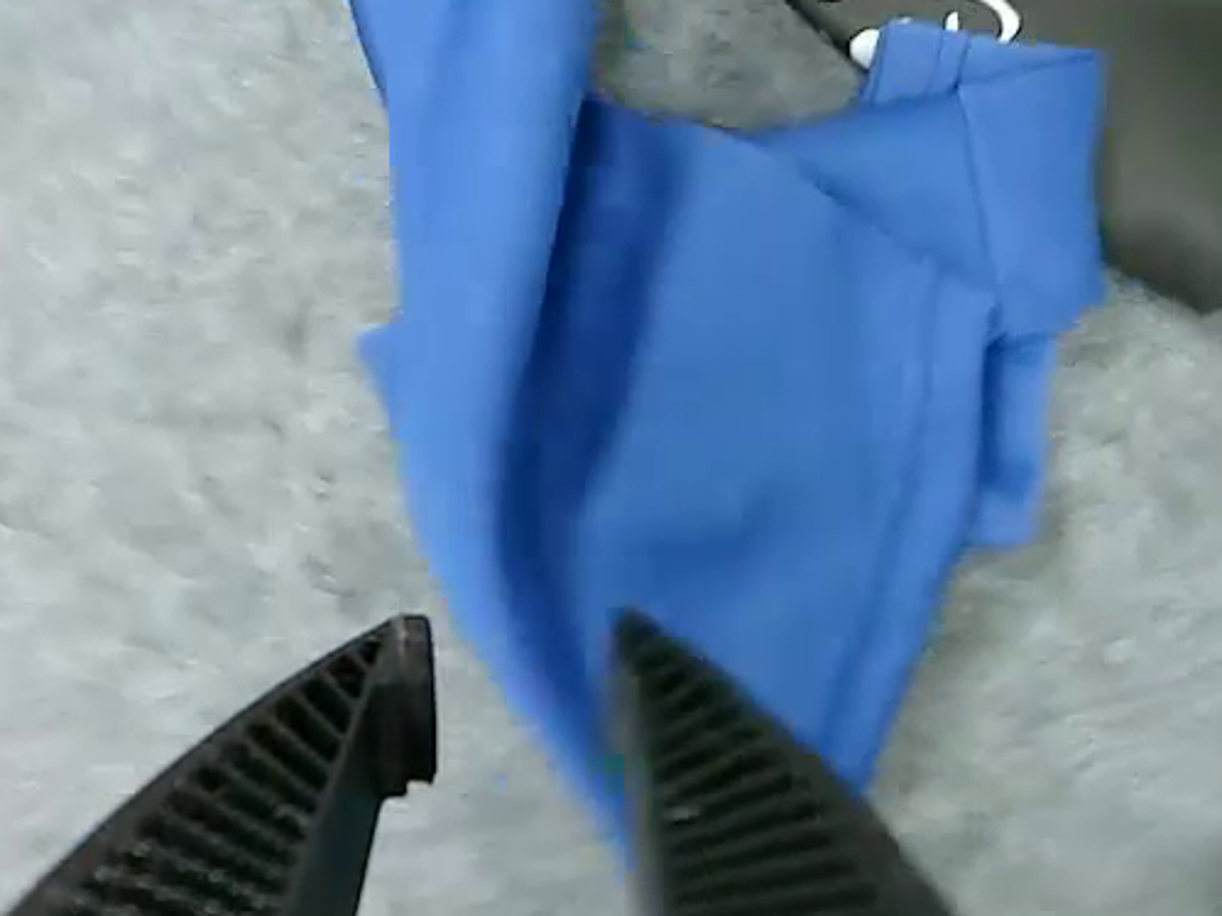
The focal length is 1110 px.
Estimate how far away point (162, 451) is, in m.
0.276
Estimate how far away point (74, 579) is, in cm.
26.9
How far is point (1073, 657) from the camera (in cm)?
25.7
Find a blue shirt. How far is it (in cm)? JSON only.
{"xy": [753, 383], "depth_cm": 25.6}
